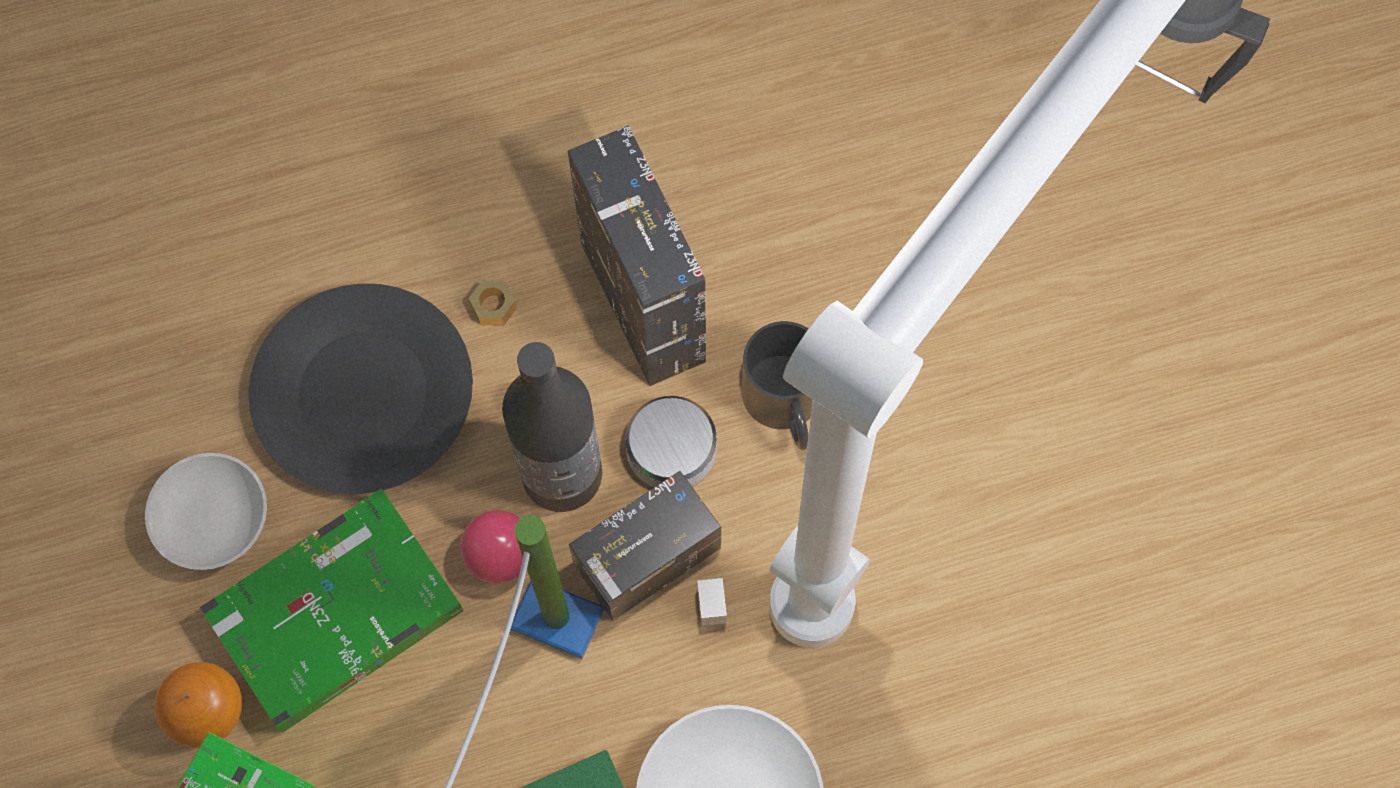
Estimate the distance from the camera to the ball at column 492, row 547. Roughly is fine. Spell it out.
One hundred seventy-eight centimetres

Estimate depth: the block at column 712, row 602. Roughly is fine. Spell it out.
One hundred eighty centimetres

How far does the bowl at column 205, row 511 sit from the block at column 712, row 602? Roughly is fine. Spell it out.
Forty-eight centimetres

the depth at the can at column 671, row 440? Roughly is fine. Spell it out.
One hundred eighty-four centimetres

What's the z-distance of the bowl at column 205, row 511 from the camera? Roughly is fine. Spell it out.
One hundred eighty-five centimetres

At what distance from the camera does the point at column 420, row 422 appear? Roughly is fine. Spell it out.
One hundred eighty-eight centimetres

